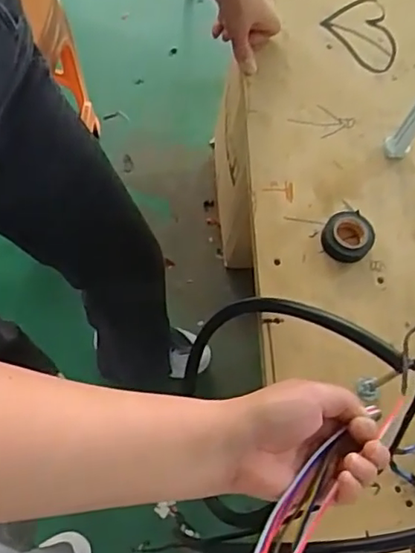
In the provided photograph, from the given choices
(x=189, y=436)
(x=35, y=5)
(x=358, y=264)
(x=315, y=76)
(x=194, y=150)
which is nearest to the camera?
(x=189, y=436)

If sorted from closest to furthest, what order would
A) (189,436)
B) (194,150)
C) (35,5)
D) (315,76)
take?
(189,436)
(315,76)
(35,5)
(194,150)

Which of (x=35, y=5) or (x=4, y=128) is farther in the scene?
(x=35, y=5)

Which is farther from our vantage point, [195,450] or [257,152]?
[257,152]

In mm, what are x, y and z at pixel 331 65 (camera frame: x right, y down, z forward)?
(152, -259, 736)

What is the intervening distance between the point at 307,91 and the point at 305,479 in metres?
0.49

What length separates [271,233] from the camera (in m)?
0.62

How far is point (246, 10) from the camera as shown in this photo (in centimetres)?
65.0

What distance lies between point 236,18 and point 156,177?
2.726 ft

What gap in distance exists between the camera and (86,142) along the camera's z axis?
28.16 inches

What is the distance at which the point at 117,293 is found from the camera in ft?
2.93

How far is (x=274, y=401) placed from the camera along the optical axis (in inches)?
13.85

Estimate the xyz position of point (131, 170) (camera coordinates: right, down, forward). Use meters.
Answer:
(-0.193, -0.267, 1.484)

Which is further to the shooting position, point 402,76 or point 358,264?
point 402,76

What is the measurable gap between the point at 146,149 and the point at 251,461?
124.8 centimetres

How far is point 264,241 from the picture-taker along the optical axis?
619mm

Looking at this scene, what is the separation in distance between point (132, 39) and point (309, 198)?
116.7 centimetres

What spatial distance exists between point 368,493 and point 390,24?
22.90 inches

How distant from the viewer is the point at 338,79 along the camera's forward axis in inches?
28.58

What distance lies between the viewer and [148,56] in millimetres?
1616

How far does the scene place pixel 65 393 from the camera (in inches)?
12.36

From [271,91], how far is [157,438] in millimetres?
498

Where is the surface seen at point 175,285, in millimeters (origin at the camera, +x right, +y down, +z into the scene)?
(-76, 23, 1388)
